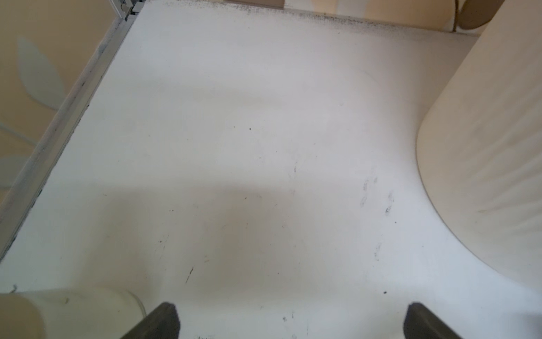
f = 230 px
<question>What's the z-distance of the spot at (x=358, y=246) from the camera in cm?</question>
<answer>19.5</answer>
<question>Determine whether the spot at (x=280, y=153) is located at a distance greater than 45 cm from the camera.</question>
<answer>no</answer>
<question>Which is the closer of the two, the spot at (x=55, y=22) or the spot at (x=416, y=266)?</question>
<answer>spot at (x=416, y=266)</answer>
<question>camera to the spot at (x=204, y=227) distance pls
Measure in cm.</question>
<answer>20.6</answer>
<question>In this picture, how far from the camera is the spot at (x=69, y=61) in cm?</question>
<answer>32.2</answer>
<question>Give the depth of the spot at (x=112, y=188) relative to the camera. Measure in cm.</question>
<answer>22.4</answer>
